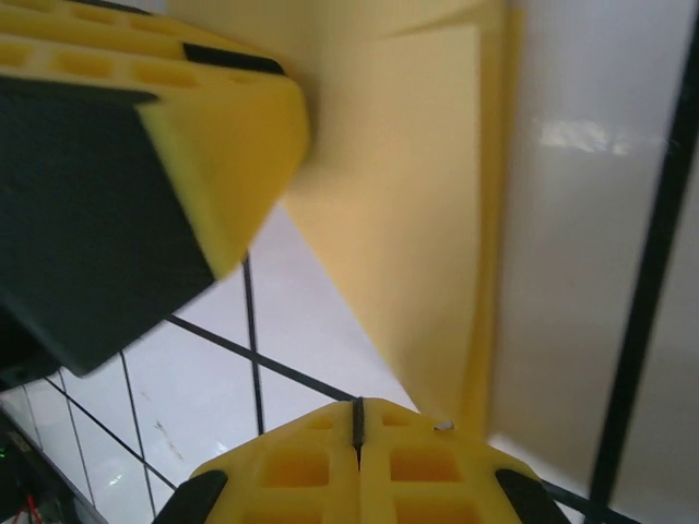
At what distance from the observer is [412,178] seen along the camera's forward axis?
88mm

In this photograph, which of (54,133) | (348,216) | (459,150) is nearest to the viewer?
(54,133)

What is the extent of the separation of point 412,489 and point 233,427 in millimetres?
120

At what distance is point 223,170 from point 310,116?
0.034m

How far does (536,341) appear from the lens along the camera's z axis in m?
0.083

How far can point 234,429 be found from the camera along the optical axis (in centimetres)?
16.1

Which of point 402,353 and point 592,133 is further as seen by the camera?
point 402,353

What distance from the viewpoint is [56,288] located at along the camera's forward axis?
0.229 feet

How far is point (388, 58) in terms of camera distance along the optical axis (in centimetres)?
8.5

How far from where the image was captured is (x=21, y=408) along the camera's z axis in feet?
1.252

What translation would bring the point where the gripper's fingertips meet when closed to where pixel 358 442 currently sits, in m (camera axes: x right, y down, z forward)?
(0.000, -0.005, -0.022)

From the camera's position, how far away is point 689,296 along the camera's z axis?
0.066 meters

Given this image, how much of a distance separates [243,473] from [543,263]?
62 millimetres

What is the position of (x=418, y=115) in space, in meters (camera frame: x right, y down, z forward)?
(0.014, -0.030, 0.084)

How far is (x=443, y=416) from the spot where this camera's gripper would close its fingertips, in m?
0.021

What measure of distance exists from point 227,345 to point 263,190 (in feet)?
0.265

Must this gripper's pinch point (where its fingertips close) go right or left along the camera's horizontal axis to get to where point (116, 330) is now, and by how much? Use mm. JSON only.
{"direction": "left", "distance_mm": 46}

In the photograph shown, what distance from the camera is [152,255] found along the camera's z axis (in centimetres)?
7.4

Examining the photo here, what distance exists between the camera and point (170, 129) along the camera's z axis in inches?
2.47

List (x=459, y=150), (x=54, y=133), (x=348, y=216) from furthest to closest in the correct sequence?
(x=348, y=216) → (x=459, y=150) → (x=54, y=133)

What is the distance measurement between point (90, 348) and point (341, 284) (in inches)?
2.19

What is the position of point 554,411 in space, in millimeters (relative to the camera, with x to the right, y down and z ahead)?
(40, 28, 84)

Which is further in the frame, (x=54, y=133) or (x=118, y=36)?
(x=118, y=36)

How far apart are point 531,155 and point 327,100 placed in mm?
45

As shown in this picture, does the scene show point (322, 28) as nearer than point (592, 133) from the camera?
No

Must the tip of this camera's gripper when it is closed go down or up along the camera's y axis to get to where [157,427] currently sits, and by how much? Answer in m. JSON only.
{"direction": "down", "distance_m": 0.043}

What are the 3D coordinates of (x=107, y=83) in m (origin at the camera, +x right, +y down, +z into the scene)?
(-0.036, -0.027, 0.064)
